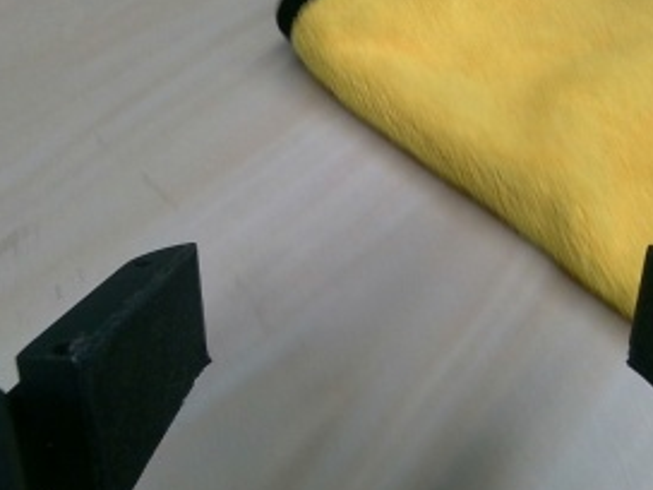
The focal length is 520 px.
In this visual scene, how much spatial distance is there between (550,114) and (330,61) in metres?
0.078

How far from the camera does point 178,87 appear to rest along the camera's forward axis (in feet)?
0.661

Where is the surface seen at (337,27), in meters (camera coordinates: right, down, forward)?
(0.004, -0.074, 0.176)

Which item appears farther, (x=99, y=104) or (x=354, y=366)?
(x=99, y=104)

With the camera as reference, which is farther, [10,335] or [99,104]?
[99,104]

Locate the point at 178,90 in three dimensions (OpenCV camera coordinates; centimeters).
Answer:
(-5.5, -5.9, 20.0)

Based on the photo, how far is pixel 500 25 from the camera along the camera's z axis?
0.643 feet

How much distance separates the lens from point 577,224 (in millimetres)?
148

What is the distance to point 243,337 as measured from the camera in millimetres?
148

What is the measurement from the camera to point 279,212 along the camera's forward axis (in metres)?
0.169

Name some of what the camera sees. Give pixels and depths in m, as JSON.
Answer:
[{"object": "cloth", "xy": [606, 102], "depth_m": 0.175}]

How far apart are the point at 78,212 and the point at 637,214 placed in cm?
17.5

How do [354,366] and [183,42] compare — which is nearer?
[354,366]

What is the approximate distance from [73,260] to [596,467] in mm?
157

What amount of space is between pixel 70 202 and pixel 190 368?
109 millimetres

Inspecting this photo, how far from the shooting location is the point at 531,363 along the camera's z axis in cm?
14.0

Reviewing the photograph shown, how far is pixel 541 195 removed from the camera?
15.4 cm

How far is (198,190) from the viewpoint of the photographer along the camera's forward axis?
17.5 centimetres
